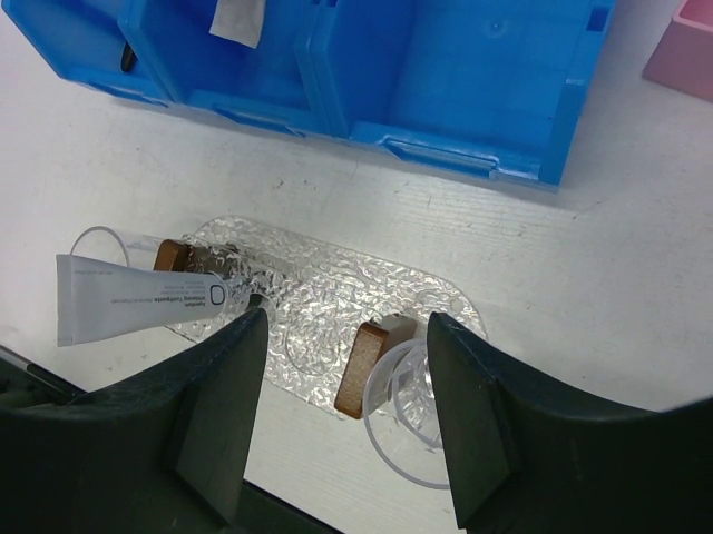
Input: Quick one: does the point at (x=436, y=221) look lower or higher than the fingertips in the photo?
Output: The point at (x=436, y=221) is higher in the photo.
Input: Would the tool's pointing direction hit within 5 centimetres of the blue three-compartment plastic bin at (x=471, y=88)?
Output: no
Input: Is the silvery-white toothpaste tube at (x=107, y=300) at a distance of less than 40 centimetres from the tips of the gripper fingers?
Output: yes
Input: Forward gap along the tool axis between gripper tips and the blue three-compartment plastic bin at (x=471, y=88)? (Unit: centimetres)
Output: Estimated 22.7 centimetres.
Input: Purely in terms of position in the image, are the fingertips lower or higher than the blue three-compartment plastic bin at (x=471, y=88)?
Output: In the image, the fingertips appear lower than the blue three-compartment plastic bin at (x=471, y=88).
